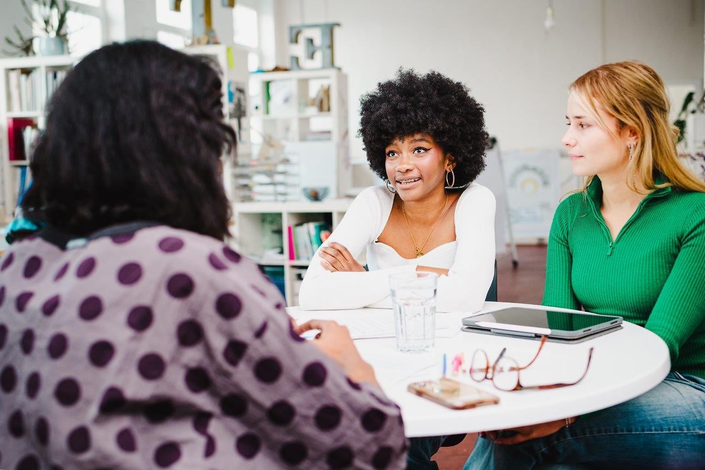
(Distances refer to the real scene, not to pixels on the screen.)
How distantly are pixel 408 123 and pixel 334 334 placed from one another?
130 centimetres

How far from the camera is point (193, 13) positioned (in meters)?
4.18

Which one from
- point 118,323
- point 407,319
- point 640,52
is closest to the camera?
point 118,323

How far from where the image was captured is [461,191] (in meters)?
2.26

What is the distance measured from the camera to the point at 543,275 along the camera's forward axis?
646 centimetres

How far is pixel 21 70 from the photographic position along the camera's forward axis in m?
5.10

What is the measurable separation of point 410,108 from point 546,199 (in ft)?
20.3

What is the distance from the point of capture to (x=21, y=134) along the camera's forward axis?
16.6 ft

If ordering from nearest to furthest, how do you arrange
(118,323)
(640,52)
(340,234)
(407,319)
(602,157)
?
1. (118,323)
2. (407,319)
3. (602,157)
4. (340,234)
5. (640,52)

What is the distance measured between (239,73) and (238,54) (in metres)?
0.12

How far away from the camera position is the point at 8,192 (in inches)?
199

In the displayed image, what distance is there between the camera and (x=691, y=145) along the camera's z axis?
18.2 feet

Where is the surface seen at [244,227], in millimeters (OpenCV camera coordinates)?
(-640, -42, 4023)

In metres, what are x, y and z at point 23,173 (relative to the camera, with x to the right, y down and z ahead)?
(-2.42, -0.45, 5.02)

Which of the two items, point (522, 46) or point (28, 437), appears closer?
point (28, 437)

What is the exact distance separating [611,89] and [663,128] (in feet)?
0.52

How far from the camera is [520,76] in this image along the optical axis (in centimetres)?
913

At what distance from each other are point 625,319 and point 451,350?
58 cm

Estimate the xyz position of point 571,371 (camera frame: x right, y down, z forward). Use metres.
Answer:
(0.35, 0.22, 1.10)

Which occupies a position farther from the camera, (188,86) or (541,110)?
(541,110)

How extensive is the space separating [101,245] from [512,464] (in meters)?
1.02

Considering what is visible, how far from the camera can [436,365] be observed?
1.17 metres

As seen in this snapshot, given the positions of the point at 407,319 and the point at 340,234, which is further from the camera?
the point at 340,234
